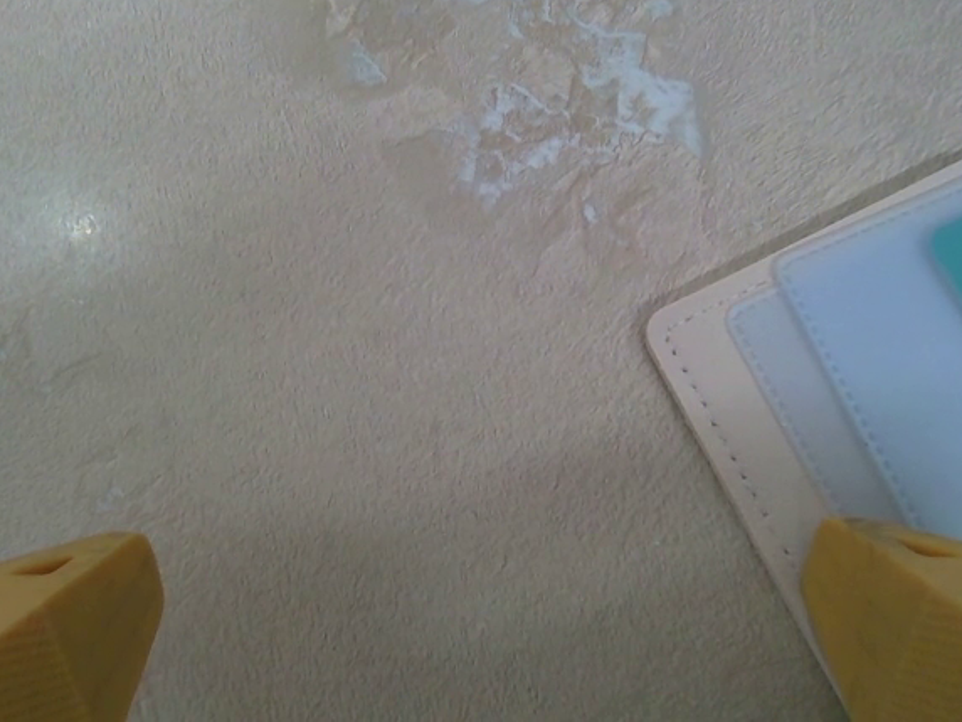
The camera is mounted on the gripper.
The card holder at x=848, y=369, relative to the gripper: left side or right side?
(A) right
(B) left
(A) right
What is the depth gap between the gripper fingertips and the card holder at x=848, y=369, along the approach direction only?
1.7 centimeters
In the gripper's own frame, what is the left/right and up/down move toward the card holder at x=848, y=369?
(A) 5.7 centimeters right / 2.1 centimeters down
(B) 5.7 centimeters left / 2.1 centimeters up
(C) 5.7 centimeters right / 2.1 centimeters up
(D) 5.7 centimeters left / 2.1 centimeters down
(C) 5.7 centimeters right / 2.1 centimeters up
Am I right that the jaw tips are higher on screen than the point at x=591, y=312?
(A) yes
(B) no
(B) no
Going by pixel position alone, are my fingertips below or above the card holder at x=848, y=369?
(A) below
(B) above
(A) below
